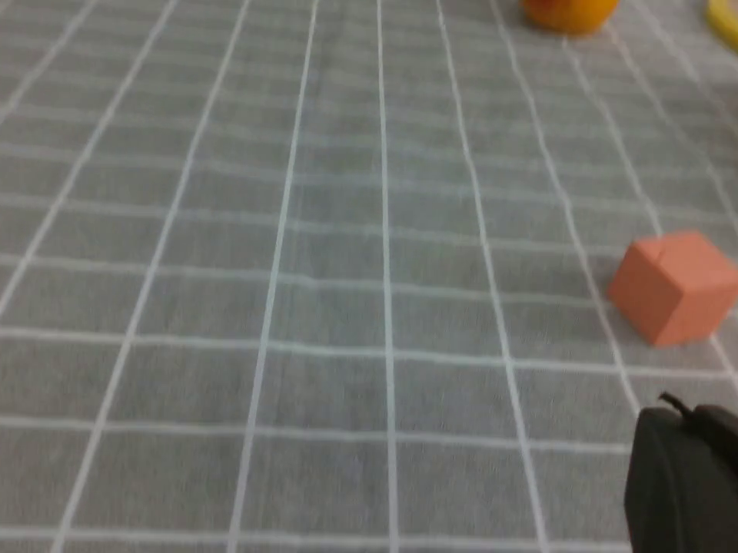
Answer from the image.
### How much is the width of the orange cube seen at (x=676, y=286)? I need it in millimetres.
I'd estimate 53 millimetres.

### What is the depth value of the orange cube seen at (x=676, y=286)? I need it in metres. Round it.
About 0.28 metres.

